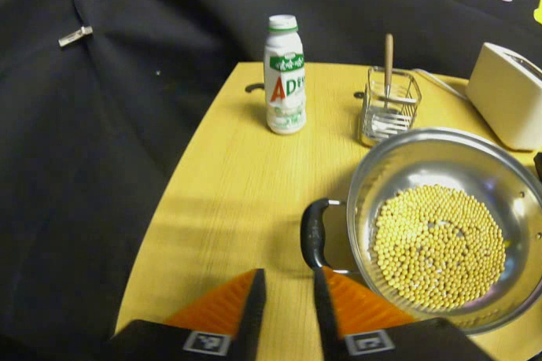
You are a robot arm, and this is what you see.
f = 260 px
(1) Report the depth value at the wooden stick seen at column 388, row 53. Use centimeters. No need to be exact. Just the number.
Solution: 36
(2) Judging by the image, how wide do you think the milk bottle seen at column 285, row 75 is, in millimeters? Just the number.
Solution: 54
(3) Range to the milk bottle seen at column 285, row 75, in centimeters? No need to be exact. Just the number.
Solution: 31
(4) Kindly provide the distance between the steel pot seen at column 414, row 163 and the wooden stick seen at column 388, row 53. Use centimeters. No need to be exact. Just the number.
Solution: 20
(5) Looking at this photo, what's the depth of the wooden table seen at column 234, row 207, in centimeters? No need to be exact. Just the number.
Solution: 30
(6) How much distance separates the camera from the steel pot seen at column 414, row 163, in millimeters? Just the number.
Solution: 313
